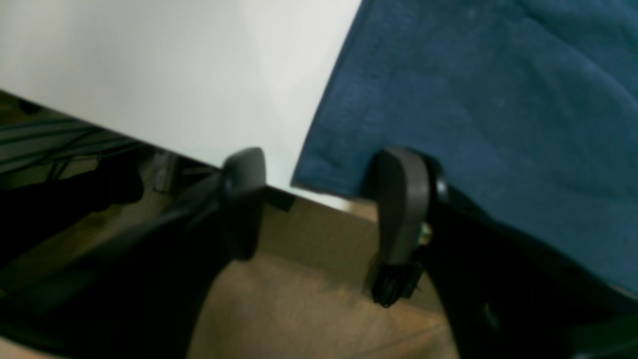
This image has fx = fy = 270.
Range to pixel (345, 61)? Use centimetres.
Somewhere near 10.2 centimetres.
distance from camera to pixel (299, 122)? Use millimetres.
About 110 millimetres from the camera.
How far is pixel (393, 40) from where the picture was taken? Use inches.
Around 4.0 inches.
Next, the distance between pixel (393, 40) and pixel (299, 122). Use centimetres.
~4.7 centimetres
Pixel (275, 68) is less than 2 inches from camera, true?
no
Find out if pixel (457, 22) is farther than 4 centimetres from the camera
yes
